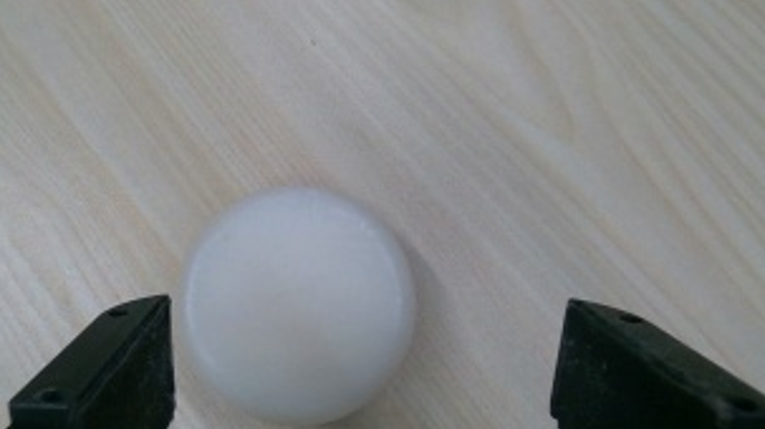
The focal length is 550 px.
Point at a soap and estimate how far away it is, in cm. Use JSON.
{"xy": [299, 304], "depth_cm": 14.1}
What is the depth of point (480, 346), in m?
0.18
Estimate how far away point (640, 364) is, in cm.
7.6
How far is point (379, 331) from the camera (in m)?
0.14
